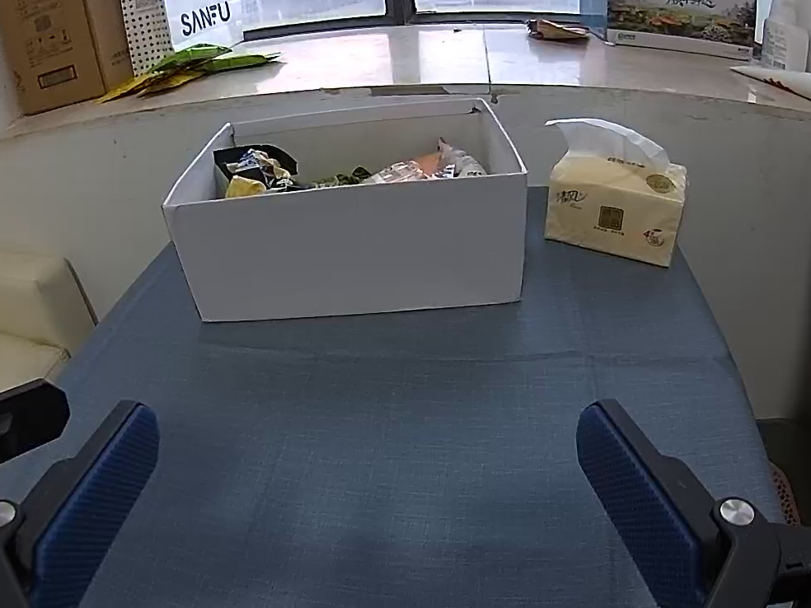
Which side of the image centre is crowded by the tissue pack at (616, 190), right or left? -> Right
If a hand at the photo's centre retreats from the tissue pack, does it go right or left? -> Left
